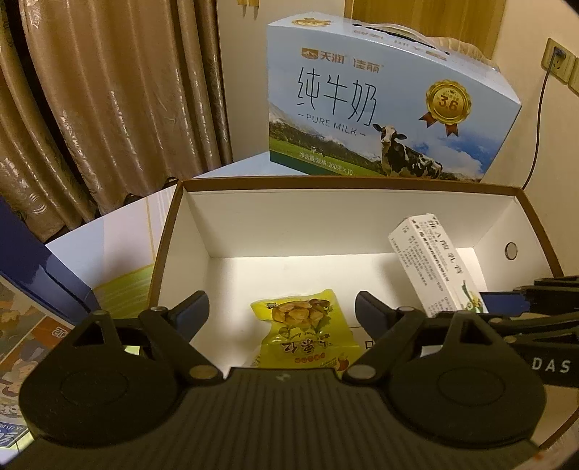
true distance the blue milk case seen at <380, 112> to the open brown-rimmed cardboard box seen at <290, 217>:
149 mm
the surface at <197, 139>/the open brown-rimmed cardboard box seen at <290, 217> farther from lens:
The surface at <197, 139>
farther item, the surface at <334, 105> vs the surface at <194, 233>:
The surface at <334, 105>
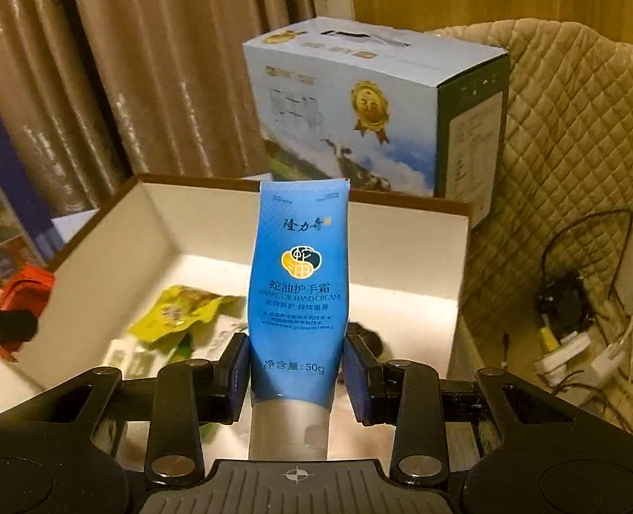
true distance the yellow-green packet seen at <179, 311> to the candy packet seen at <22, 299>:
183 mm
the power strip seen at <574, 344>/the candy packet seen at <22, 299> farther from lens:
The power strip
farther item, the yellow-green packet seen at <179, 311> vs the blue hand cream tube seen at <299, 282>:
The yellow-green packet
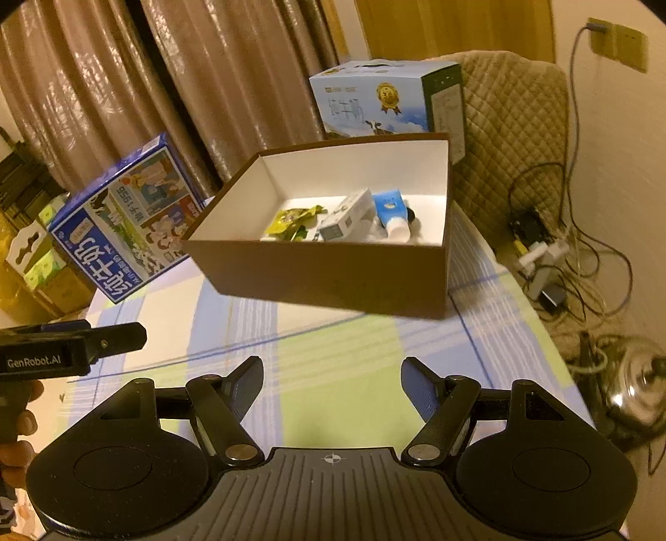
true distance the blue tube seen at <389, 212> to the blue milk carton box seen at <125, 221>:
452 mm
the brown cardboard box seen at <333, 271>/the pale blue milk case seen at <387, 100> farther from lens:
The pale blue milk case
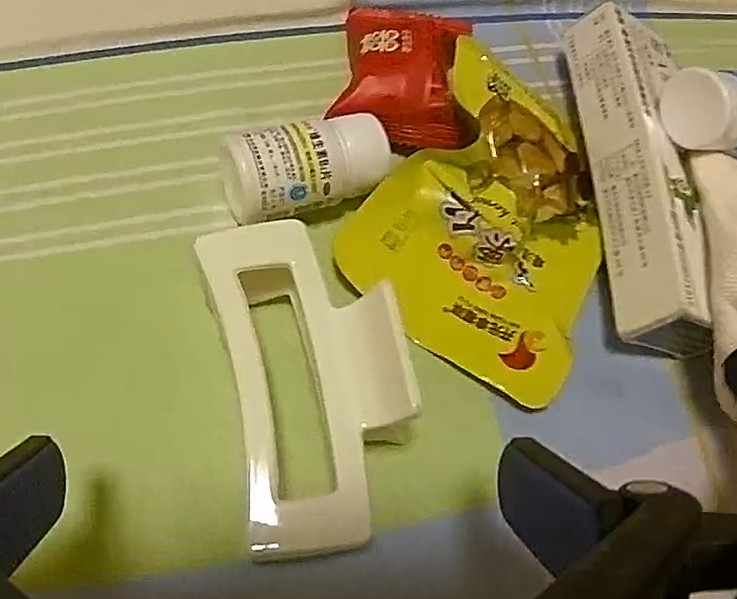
true distance the red packet seen at <399, 78> to the yellow snack pouch seen at <465, 270>:
66 mm
